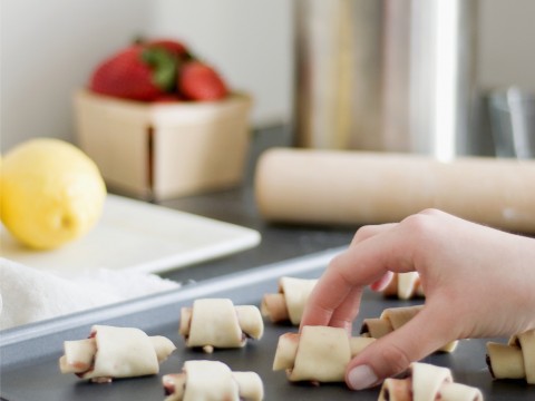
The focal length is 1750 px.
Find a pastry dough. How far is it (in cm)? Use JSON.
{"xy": [115, 353], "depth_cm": 93.0}
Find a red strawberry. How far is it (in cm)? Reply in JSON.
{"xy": [136, 74], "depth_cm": 139.6}
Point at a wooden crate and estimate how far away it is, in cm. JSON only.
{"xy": [164, 144], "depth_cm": 137.1}
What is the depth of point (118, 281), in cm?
106.4
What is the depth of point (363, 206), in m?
1.27
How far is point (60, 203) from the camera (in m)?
1.17
